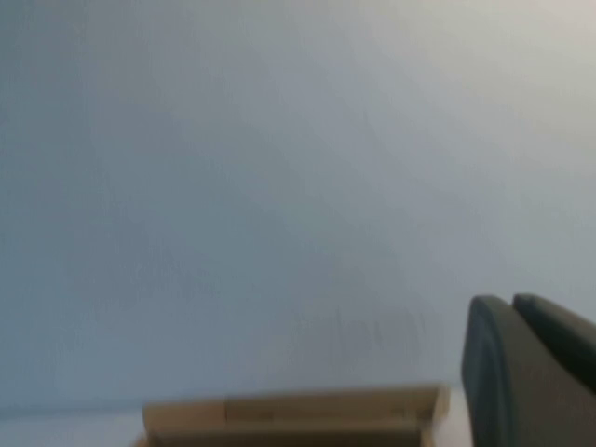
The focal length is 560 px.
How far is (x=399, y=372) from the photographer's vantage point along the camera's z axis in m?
0.83

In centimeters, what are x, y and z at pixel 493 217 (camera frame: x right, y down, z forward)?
(26.0, -1.6, 72.2)

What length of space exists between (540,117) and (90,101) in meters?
0.59

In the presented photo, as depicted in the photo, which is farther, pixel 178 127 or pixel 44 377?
pixel 44 377

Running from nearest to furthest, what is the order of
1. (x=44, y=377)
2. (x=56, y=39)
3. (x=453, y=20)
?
(x=453, y=20) → (x=56, y=39) → (x=44, y=377)

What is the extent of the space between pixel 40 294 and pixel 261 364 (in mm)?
374

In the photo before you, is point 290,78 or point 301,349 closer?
point 290,78

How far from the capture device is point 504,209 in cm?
71.6

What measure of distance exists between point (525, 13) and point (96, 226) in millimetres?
643

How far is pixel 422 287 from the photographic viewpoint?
774 millimetres

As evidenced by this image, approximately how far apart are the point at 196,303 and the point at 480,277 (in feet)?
1.36

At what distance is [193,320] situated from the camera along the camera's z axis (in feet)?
2.86

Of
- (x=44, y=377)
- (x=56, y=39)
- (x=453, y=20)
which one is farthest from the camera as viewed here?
(x=44, y=377)

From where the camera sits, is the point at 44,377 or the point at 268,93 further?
the point at 44,377

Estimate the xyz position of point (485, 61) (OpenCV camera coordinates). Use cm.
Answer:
(23.0, -19.8, 66.5)

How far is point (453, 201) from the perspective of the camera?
0.73 m

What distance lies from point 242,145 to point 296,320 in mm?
271

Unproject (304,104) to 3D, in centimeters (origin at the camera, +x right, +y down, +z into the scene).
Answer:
(1.8, -16.2, 72.7)

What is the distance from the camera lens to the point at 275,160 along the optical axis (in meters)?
0.76

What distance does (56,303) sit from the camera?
0.91m

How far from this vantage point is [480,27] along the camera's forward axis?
25.79 inches

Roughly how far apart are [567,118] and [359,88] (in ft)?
0.81

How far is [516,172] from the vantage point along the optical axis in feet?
2.29
